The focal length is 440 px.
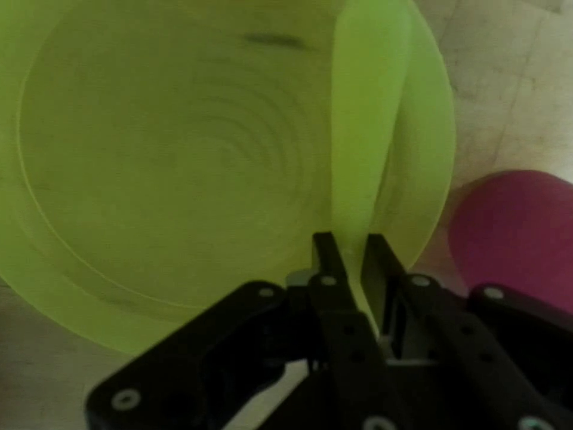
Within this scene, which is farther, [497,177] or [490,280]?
[497,177]

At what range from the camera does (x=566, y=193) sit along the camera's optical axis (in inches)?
6.81

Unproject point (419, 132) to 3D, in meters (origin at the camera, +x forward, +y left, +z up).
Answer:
(0.175, -0.052, 0.032)

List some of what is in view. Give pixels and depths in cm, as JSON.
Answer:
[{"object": "purple cup", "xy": [544, 238], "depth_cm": 15.6}, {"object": "yellow spoon", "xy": [369, 107], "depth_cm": 13.8}]

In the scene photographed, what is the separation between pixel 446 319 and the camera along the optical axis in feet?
0.337

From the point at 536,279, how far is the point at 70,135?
17.5 cm

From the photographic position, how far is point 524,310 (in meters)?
0.115

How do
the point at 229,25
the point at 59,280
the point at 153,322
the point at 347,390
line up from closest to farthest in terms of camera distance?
the point at 347,390 < the point at 229,25 < the point at 59,280 < the point at 153,322

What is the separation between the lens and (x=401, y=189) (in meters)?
0.191

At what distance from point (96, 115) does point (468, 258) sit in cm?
16.2

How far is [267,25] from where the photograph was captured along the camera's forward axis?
15.5 centimetres

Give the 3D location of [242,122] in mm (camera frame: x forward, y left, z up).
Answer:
(171, 18, 36)

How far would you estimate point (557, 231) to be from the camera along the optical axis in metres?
0.155

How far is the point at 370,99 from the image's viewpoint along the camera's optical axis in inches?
5.38

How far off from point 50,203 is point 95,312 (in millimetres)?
53

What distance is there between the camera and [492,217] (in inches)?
7.15

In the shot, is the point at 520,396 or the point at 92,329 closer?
the point at 520,396

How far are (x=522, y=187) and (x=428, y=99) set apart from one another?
2.30 inches
